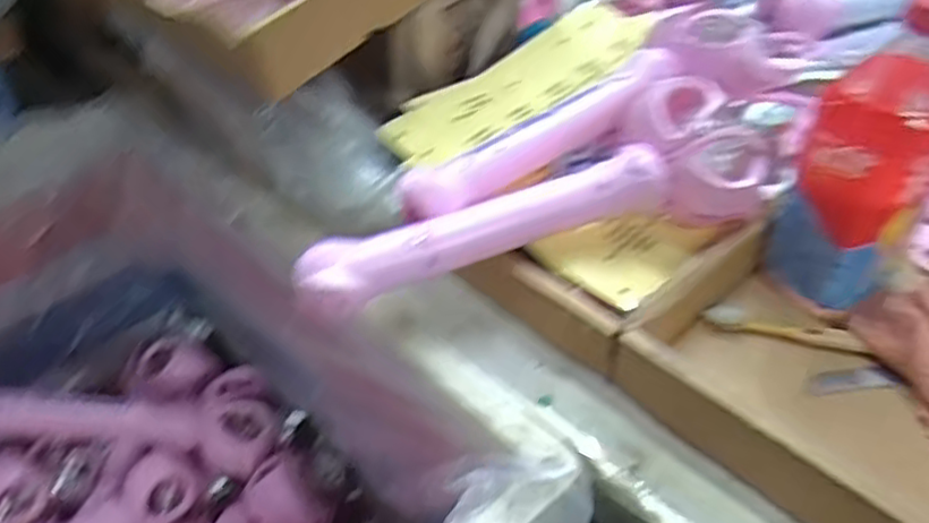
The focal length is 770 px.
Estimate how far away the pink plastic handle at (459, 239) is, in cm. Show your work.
Edge pixels: (297, 289), (666, 165)
Real size: about 25.9 cm
Size in pixels = sqrt((666 - 297)^2 + (289 - 165)^2) = 389 px
Depth = focal length * real size / size in pixels = 770 * 25.9 / 389 = 51.3 cm
